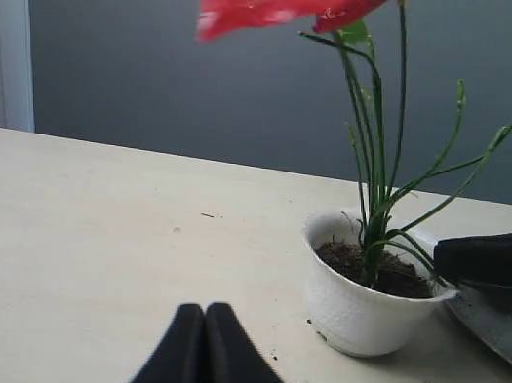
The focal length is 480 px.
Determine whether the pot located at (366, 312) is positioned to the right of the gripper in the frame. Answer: Yes
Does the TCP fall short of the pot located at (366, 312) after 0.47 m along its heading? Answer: No
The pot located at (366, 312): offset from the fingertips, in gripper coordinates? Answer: Right 0.129 m; down 0.133 m; forward 0.223 m
